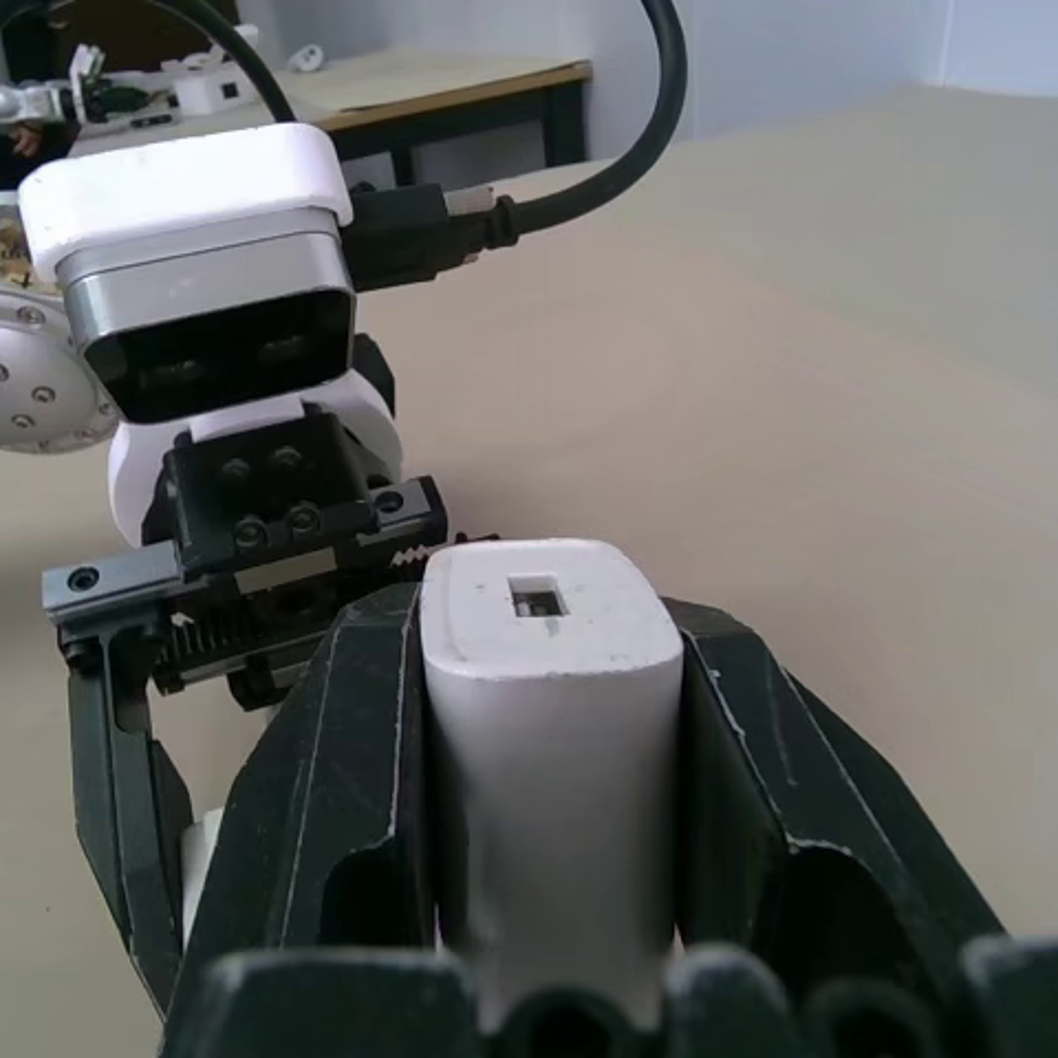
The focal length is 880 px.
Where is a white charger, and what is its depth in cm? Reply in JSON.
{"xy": [549, 640], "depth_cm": 7.3}
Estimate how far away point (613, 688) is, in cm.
6.9
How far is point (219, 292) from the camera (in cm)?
13.7
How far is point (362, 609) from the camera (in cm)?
8.2
